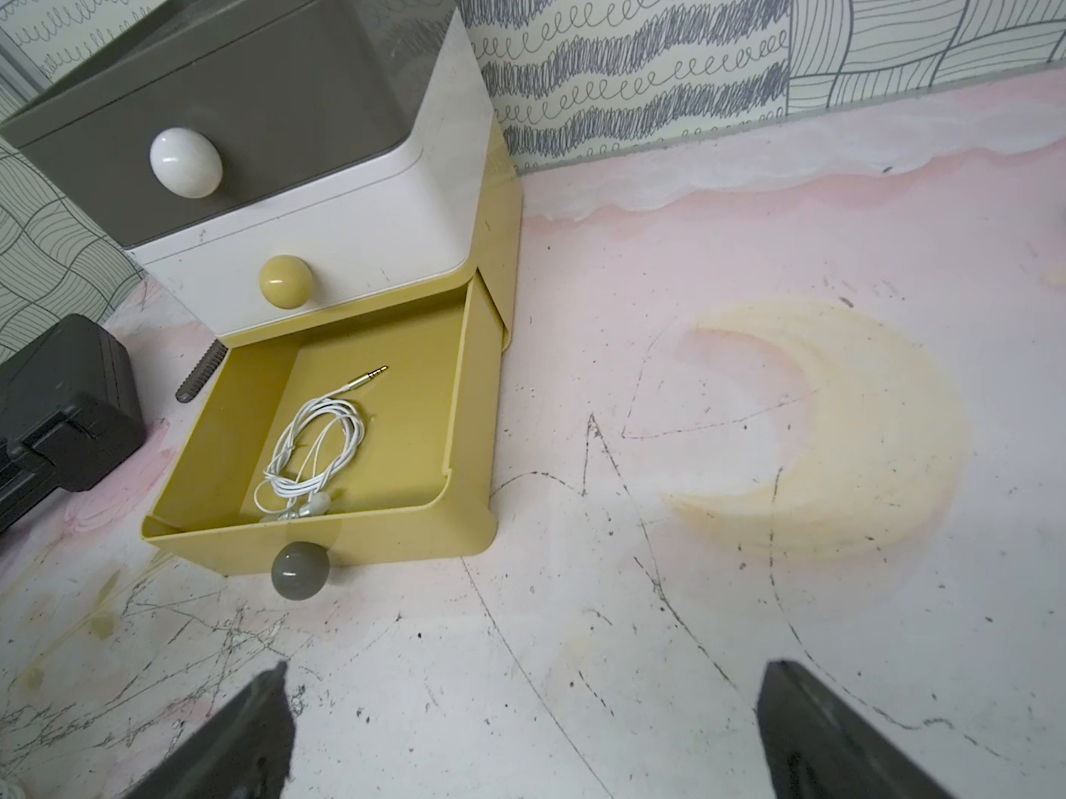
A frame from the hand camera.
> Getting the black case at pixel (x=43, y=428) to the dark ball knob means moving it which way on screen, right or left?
Right.
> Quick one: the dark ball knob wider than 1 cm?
Yes.
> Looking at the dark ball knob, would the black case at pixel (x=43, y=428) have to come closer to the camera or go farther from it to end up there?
Closer.
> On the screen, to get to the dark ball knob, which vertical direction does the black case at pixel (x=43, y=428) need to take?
Down.
